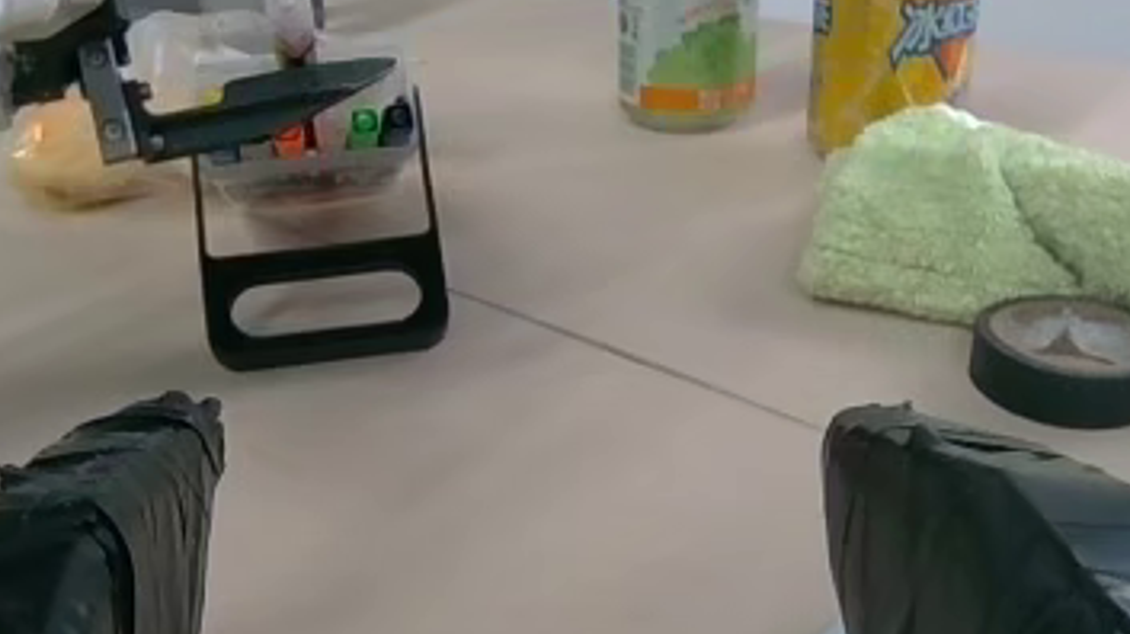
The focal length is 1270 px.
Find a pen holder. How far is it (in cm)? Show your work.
Position in the image: (344, 209)
Edge pixels: (197, 233), (432, 203)
Size in the image = √((432 - 197)² + (233 - 203)²) = 237 px
Actual size ≈ 7.5 cm
Distance from the camera = focal length · actual size / size in the image = 1270 · 7.5 / 237 = 40.2 cm
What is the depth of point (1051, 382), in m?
0.319
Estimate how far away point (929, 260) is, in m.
0.366
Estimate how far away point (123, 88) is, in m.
0.320
